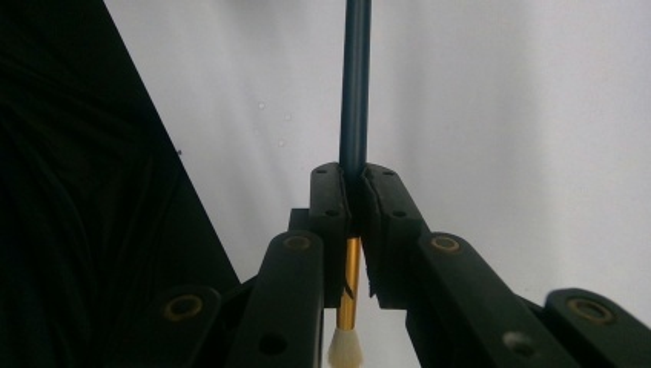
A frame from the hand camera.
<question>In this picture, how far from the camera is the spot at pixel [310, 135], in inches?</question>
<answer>7.3</answer>
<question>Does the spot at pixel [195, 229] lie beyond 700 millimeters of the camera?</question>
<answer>no</answer>
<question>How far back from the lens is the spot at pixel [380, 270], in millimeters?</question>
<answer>83</answer>
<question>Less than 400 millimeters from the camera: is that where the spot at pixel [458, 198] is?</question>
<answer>yes</answer>
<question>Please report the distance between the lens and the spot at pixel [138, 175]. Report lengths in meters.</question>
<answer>0.286</answer>
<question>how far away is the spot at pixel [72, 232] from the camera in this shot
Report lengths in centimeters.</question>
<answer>27.7</answer>
